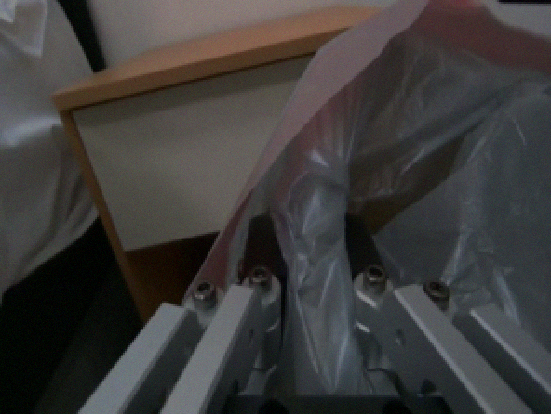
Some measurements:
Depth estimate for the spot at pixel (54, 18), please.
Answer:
Roughly 0.458 m.
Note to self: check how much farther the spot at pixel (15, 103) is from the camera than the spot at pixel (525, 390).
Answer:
Roughly 0.269 m.
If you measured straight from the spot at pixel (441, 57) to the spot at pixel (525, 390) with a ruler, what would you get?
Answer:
Roughly 0.108 m.
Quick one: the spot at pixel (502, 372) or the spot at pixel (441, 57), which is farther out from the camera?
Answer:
The spot at pixel (441, 57).
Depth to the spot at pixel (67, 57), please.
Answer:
Roughly 0.446 m.
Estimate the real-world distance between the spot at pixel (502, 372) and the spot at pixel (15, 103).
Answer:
Roughly 0.472 m.
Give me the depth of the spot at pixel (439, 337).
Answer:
Roughly 0.069 m.
